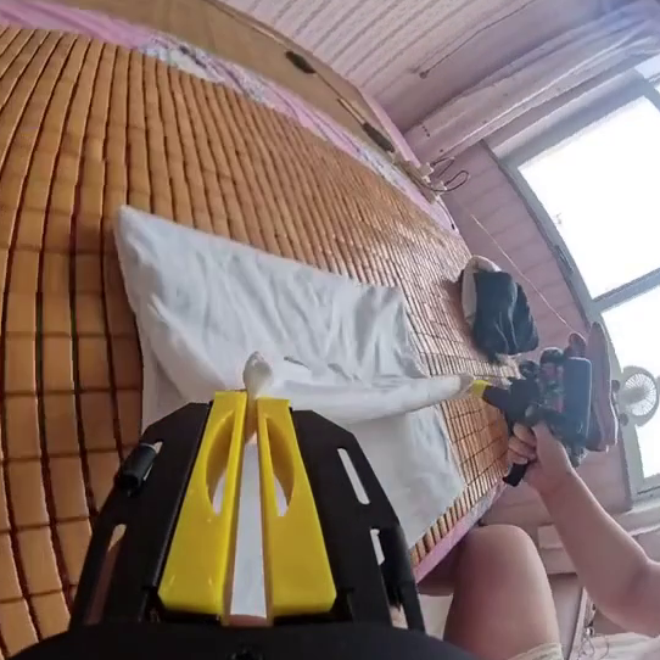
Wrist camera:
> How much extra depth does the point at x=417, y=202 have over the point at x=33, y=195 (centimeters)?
100.6
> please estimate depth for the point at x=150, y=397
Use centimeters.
22.0
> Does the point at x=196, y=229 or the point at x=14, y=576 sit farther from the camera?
point at x=196, y=229
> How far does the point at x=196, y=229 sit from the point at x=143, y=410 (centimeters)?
21.4
